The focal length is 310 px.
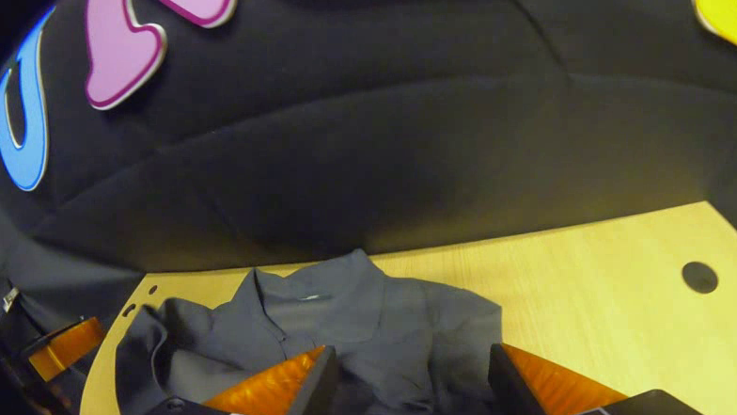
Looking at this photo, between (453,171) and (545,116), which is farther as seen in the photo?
(453,171)

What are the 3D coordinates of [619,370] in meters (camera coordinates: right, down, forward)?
(0.215, 0.161, 0.157)

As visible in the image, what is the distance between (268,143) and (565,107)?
24.5cm

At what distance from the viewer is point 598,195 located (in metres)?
0.267

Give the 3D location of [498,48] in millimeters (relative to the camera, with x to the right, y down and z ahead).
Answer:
(83, -123, 163)

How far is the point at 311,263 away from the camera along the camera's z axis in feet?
1.346

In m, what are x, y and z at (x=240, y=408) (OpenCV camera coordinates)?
(-0.051, 0.081, 0.080)

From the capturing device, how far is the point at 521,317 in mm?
253

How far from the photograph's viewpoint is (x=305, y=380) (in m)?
0.108

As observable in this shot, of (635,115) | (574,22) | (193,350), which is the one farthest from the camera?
(193,350)

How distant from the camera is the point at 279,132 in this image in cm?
23.0

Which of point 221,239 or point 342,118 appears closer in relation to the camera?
point 342,118

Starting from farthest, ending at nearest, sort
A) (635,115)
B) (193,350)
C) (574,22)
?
(193,350)
(635,115)
(574,22)

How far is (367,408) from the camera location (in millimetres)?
209

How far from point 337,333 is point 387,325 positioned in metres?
0.058

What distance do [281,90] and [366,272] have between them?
0.252 meters

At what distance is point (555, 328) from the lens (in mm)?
226

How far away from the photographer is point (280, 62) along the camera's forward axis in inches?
7.12

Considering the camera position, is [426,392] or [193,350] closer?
[426,392]

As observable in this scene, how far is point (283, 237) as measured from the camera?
1.172 feet

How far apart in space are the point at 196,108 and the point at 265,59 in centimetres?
7.8

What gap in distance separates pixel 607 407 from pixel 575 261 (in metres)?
0.281

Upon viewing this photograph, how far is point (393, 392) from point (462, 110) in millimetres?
272
